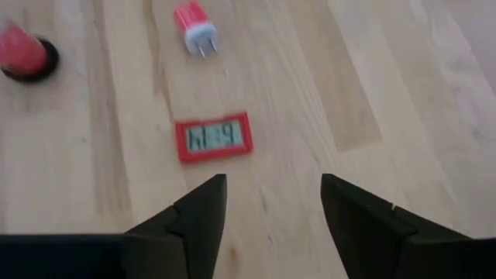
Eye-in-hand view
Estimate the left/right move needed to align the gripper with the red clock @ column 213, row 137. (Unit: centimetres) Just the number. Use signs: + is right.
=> -4.1
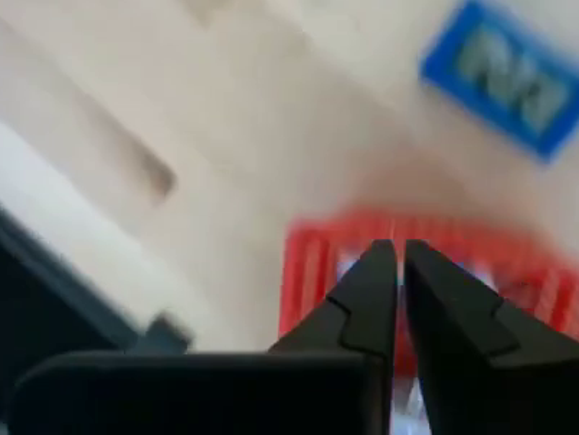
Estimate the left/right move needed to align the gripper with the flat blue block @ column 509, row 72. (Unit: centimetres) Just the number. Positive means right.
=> 4.9
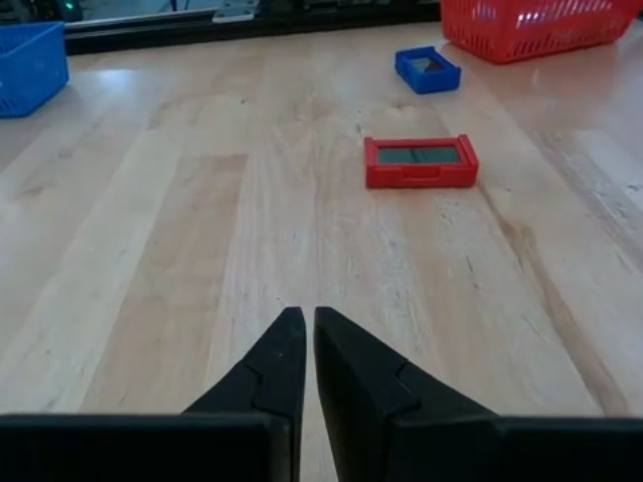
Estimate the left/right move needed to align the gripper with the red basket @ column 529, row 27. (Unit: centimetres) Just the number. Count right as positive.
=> 20.5
